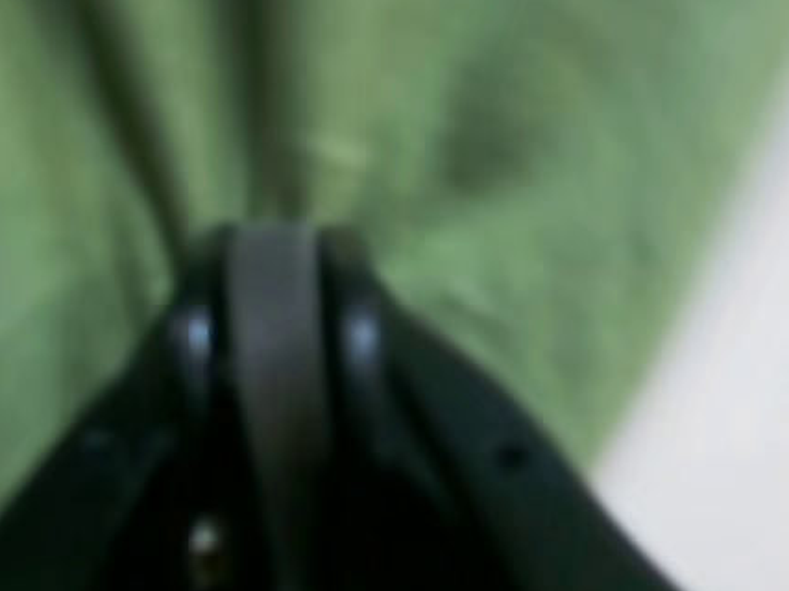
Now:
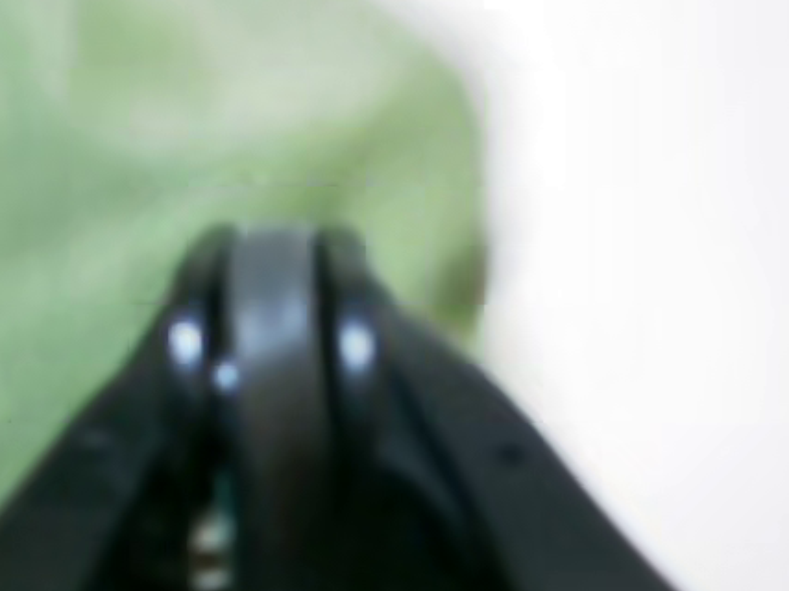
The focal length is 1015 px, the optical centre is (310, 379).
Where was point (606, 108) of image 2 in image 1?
out of view
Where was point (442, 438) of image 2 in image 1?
on the gripper
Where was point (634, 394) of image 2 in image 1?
out of view
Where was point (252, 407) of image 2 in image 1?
moved
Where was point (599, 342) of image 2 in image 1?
out of view
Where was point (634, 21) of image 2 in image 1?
out of view
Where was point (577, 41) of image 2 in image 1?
out of view
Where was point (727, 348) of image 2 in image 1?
out of view
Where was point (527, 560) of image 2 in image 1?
on the gripper
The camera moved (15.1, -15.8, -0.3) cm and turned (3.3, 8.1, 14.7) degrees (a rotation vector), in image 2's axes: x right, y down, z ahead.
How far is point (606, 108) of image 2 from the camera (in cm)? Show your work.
Match in image 1: out of view, so can't triangulate
Depth ≈ 18.3 cm
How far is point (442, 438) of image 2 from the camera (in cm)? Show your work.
Match in image 1: it moves with the camera, so can't triangulate
Depth ≈ 8.5 cm
